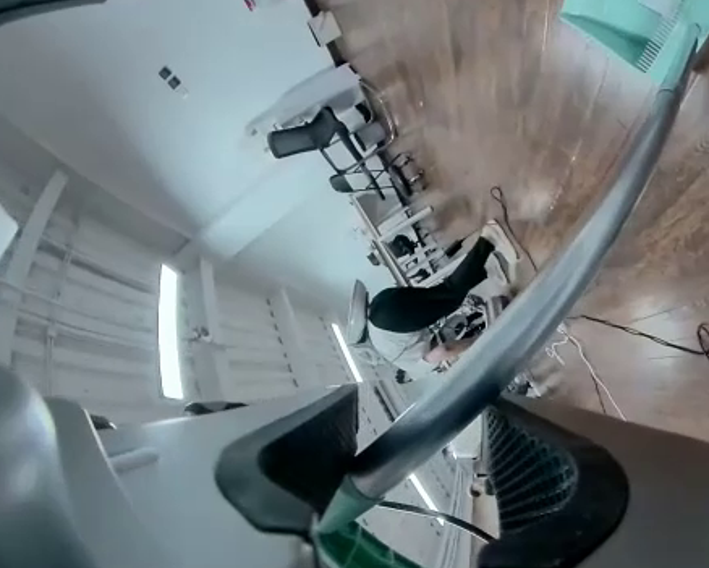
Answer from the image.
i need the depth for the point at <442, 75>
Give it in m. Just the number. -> 0.74
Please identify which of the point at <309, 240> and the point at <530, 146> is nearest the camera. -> point at <530, 146>
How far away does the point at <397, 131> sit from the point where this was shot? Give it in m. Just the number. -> 1.84
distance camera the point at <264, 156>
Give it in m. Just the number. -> 2.45
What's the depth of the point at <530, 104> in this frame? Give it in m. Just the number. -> 0.46
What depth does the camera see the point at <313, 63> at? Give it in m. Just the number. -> 1.83
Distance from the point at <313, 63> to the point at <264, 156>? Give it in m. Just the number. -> 1.04
